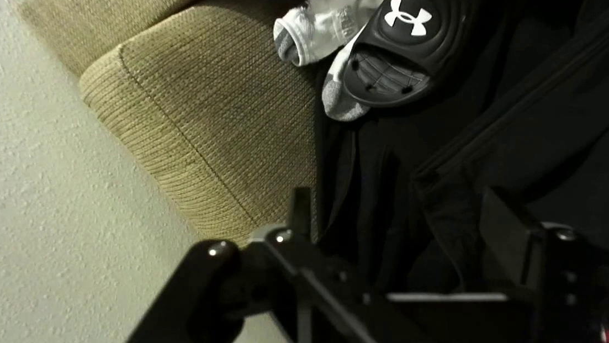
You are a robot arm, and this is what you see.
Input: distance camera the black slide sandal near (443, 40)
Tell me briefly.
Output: Around 42.6 centimetres.
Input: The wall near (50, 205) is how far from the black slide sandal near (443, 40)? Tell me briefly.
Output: 52.0 centimetres or so.
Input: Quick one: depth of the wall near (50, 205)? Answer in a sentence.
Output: The wall near (50, 205) sits about 53.7 centimetres away.
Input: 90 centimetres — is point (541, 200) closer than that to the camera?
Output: Yes
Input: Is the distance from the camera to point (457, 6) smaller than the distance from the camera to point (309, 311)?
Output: No
